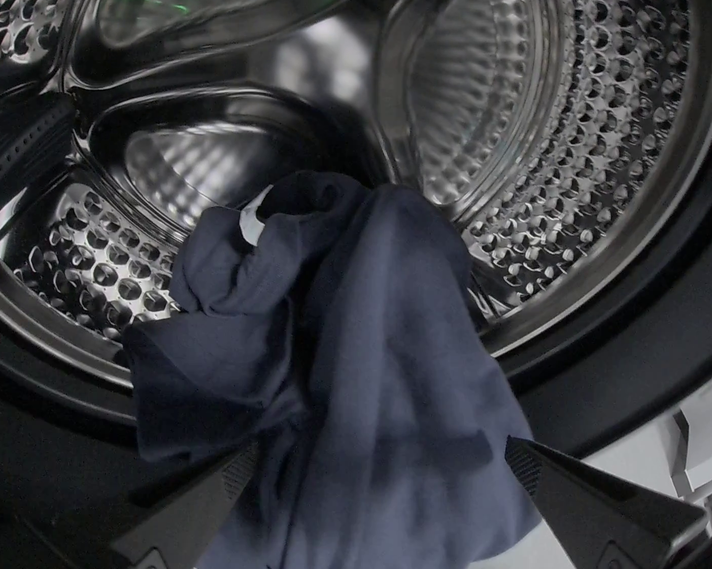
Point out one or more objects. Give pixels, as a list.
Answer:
- steel drum (499,75)
- cloth (367,379)

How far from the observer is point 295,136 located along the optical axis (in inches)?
9.15

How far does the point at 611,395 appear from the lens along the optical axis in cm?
8.9

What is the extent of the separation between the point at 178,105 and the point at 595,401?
1.193 ft

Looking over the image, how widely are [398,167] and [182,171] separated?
22.1 cm

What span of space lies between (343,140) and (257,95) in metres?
0.09

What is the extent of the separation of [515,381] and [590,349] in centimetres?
4.8

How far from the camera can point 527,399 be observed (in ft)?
0.40

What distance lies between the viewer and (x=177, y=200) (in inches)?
9.59

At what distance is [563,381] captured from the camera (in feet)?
0.37

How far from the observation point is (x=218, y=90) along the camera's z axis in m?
0.18

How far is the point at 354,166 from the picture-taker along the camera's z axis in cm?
25.1

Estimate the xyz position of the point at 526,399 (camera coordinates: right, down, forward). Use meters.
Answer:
(0.097, 0.065, 0.123)

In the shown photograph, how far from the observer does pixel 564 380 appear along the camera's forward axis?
11.3 centimetres

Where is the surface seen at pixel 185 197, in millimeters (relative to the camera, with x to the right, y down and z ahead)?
(-179, -94, 247)
